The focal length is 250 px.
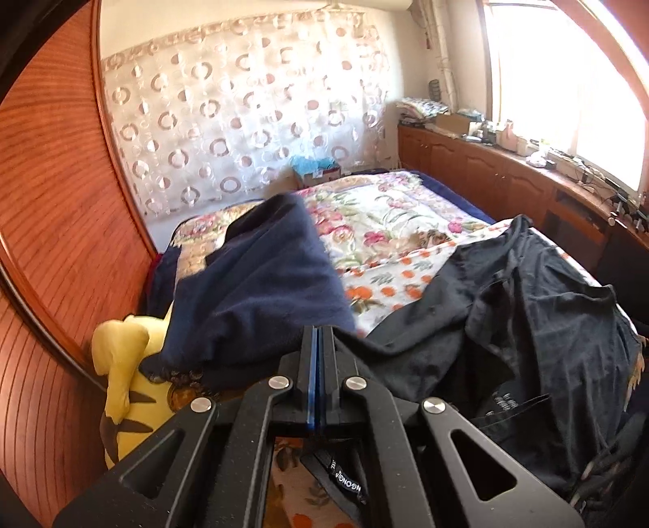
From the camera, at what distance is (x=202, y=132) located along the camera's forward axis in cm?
142.5

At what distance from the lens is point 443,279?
31.9 centimetres

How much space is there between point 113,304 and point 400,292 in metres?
0.719

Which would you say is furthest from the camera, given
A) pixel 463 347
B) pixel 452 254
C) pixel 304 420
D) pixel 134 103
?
pixel 134 103

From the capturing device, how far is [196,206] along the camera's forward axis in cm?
173.0

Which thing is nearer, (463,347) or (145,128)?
(463,347)

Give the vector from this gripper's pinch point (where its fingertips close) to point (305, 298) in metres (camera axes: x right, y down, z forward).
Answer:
(-0.010, -0.014, 0.079)

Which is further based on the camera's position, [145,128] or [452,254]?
[145,128]

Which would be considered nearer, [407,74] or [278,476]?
[278,476]

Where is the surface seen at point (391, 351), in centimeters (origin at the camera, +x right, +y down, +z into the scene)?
(6.5, 7.0, 20.9)

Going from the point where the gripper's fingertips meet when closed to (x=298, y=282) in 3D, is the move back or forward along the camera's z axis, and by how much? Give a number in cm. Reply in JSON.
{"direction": "forward", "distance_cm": 9.0}

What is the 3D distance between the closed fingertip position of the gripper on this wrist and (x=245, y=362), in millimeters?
87

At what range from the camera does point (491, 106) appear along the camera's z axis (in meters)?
1.271

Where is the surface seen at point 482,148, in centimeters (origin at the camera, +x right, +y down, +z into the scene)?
(107.5, -80.8, 123.0)

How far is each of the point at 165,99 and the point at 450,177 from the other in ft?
6.959

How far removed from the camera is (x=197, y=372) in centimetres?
19.2

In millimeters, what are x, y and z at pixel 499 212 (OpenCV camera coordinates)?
(1187, -394, 1292)

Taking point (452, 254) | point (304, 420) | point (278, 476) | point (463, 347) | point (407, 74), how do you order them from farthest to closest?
point (407, 74) > point (452, 254) > point (463, 347) > point (278, 476) > point (304, 420)

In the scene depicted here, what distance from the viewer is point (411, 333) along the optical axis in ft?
0.759

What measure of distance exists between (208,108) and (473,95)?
2.031 metres

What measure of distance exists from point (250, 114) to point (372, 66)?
106.1 cm

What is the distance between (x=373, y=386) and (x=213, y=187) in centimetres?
193.3

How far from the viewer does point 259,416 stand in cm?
6.1

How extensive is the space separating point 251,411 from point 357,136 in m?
2.128

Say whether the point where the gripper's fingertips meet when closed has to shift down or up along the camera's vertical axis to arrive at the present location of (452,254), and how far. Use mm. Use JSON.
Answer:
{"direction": "up", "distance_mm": 65}

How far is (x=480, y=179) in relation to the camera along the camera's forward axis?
134.9cm

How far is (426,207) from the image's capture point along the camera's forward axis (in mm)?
1056
